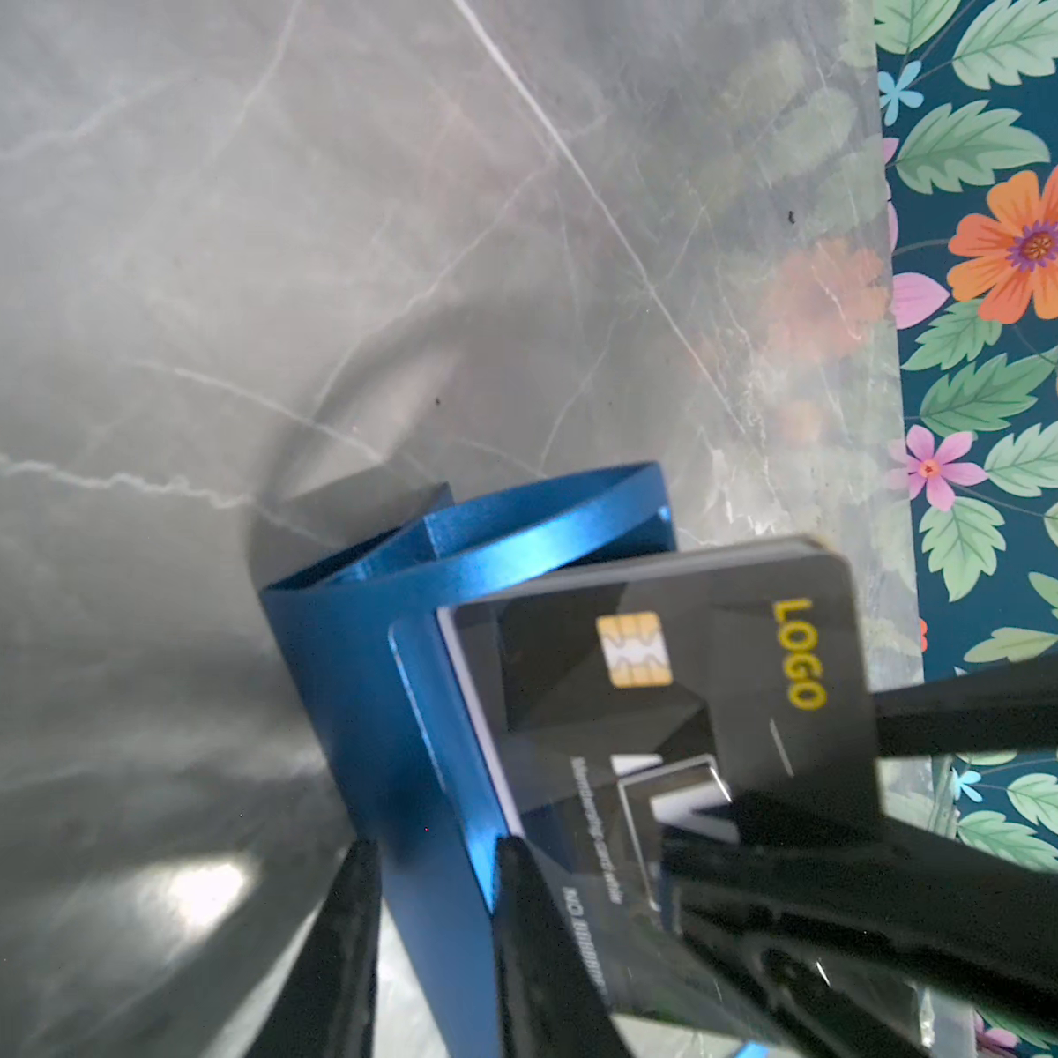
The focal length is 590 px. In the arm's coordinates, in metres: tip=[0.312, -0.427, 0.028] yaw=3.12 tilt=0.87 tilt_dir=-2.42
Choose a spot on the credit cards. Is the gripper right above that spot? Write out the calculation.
Credit cards: at (727, 640)
Going straight down, the gripper lands at: (438, 874)
Error right in the image ≈ 0.014 m
Error up in the image ≈ 0.036 m
Image right, in the arm's axes = (cos(yaw), sin(yaw)) = (cos(3.12), sin(3.12)) = (-1.000, 0.022)
Image up, in the arm's axes = (-sin(yaw), cos(yaw)) = (-0.022, -1.000)
Move = error right × image right + error up × image up = 0.014 × (-1.000, 0.022) + 0.036 × (-0.022, -1.000) = (-0.015, -0.036) m
Target = tip + move = (0.312, -0.427) + (-0.015, -0.036) = (0.297, -0.463) m
Distance to move = √((-0.015)² + (-0.036)²) = 0.039 m
Lined up (within 0.02 m)? 0.039 ≥ 0.02, so no
